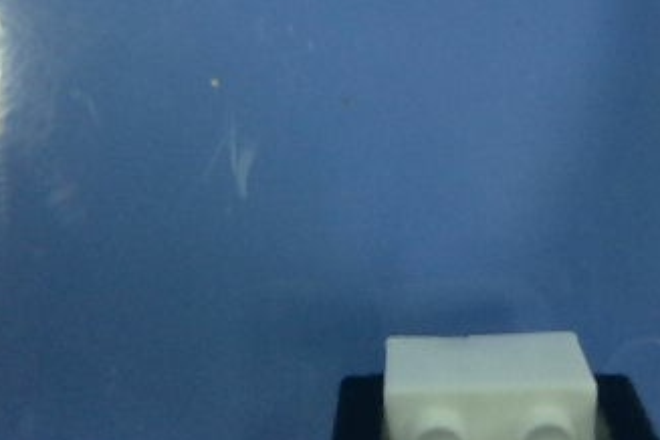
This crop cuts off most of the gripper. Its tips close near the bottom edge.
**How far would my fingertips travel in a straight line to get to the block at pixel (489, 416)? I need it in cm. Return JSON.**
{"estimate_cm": 1.9}

